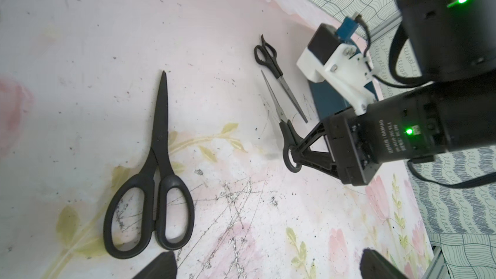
alignment move for the small scissors located at (267, 50), in inches? Roughly is fine. 0 inches left / 3 inches up.
Estimate how far the black scissors located at (142, 180) sits to the left or right of the gripper tips. Give it in inches. Roughly is fine. 4 inches left.
Suppose you drive the end effector forward by 16 inches. Would you still come up short of the small scissors located at (267, 50)? Reply YES or NO. NO.
